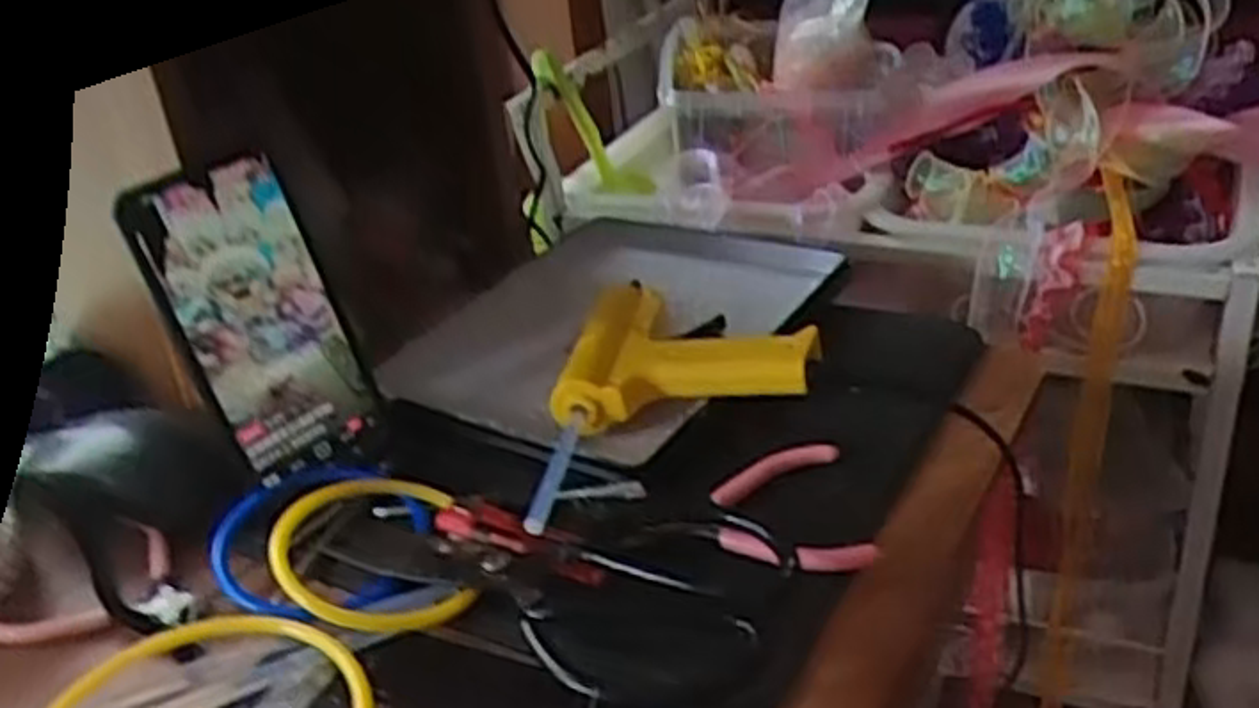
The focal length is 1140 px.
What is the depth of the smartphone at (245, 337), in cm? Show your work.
Edge pixels: (181, 170), (319, 461)
Physical span across the line of sight: about 14.8 cm
Span in the image = sqrt((319 - 181)^2 + (461 - 170)^2) = 322 px
Distance from the camera = focal length * physical span / span in the image = 1140 * 14.8 / 322 = 52.4 cm
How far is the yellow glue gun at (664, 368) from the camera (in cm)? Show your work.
Edge pixels: (528, 507), (820, 353)
Physical span across the line of sight: about 15.3 cm
Span in the image = sqrt((820 - 528)^2 + (507 - 353)^2) = 330 px
Distance from the camera = focal length * physical span / span in the image = 1140 * 15.3 / 330 = 52.9 cm
